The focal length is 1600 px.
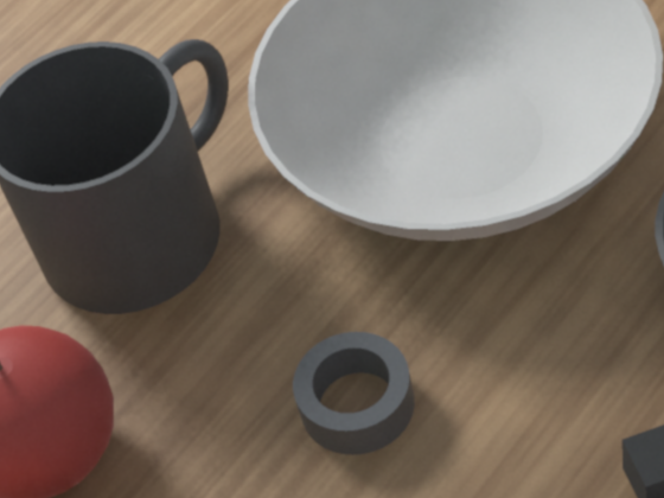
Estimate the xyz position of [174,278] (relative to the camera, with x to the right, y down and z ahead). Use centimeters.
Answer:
(-7.0, 1.3, 71.3)

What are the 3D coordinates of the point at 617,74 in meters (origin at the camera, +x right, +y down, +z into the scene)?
(0.130, -0.079, 0.729)

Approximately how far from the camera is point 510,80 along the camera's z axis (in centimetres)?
76.4

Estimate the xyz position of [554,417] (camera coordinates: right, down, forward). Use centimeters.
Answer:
(9.0, 6.9, 65.1)

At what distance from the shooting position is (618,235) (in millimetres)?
703

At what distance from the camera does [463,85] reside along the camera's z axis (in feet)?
2.516

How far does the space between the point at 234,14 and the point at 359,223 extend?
0.651 ft

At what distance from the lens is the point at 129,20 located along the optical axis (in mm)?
838

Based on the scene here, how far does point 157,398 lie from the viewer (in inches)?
27.07

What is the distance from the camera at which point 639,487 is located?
613 millimetres

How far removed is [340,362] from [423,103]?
0.154 m

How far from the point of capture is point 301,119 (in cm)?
74.5

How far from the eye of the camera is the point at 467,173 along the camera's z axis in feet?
2.404

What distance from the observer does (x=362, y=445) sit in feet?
2.131
